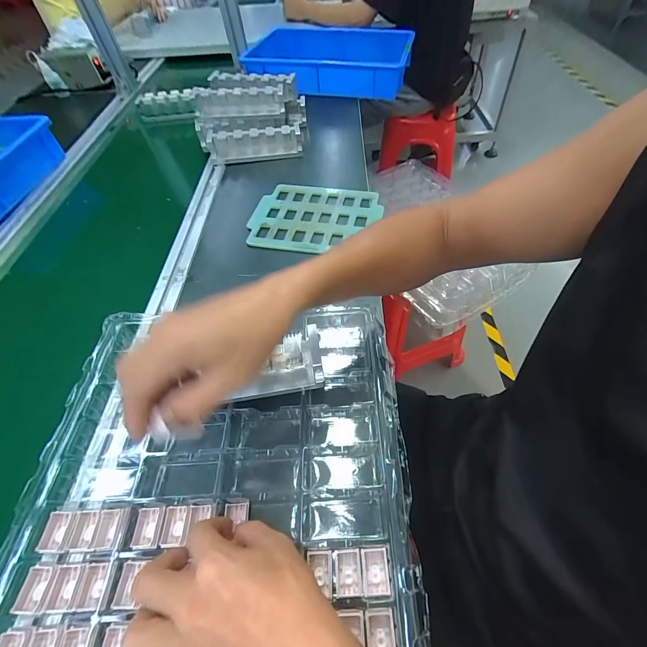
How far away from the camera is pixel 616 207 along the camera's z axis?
209 mm

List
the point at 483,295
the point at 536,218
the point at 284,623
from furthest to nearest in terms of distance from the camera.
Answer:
the point at 483,295, the point at 536,218, the point at 284,623

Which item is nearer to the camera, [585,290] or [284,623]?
[284,623]

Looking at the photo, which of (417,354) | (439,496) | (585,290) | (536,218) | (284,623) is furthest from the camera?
(417,354)

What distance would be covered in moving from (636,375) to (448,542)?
0.258 metres

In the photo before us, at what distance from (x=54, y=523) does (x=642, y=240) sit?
1.723ft

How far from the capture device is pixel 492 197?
0.298m

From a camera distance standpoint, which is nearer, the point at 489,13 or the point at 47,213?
the point at 47,213

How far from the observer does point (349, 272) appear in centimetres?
29.6

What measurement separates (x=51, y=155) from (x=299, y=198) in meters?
0.573

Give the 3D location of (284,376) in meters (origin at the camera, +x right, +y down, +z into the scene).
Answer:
(-0.042, 0.060, 0.357)

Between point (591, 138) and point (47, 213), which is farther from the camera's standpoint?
point (47, 213)

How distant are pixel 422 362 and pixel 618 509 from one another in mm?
879

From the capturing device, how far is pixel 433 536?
333 mm

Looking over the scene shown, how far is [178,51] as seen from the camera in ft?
4.126

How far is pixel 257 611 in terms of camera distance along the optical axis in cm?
18.8

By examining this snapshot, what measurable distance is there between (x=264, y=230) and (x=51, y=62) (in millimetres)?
987

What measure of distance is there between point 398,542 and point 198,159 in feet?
3.760

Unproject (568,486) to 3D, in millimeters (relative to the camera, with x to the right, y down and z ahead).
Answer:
(193, 128, 232)

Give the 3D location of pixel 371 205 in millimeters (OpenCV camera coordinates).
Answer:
(90, -211, 596)

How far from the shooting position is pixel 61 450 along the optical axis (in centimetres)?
33.3

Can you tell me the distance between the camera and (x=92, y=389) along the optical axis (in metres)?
0.375

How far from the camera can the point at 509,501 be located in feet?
0.915
